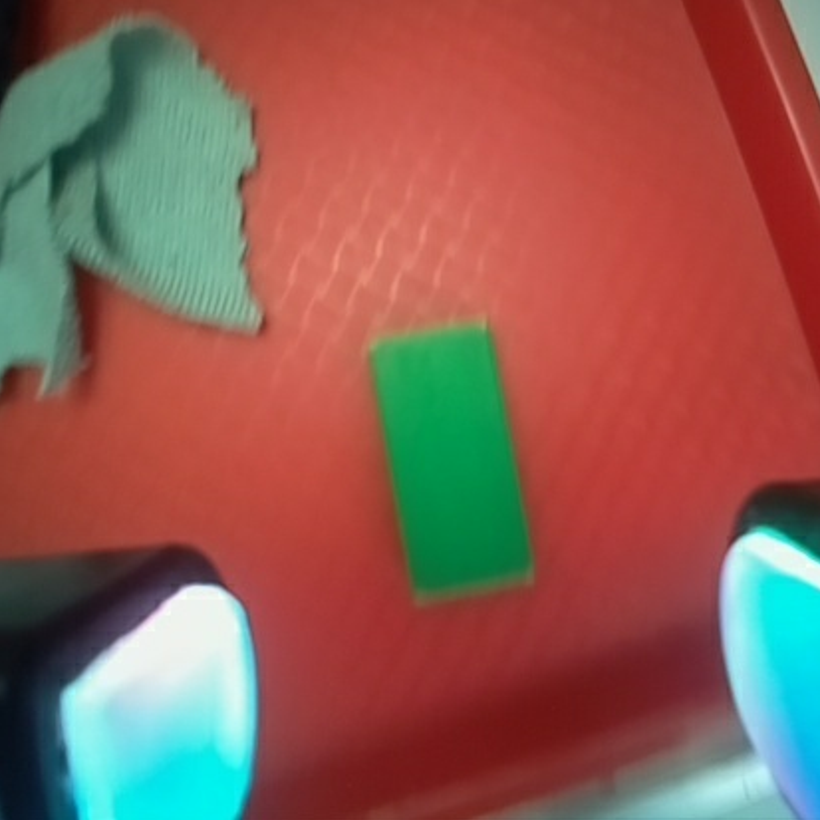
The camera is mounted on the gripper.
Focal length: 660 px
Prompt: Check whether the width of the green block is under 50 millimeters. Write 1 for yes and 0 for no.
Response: 1

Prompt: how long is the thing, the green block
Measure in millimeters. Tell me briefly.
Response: Somewhere around 63 millimeters.

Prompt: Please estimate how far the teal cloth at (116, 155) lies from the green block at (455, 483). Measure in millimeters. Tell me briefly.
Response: Roughly 120 millimeters.

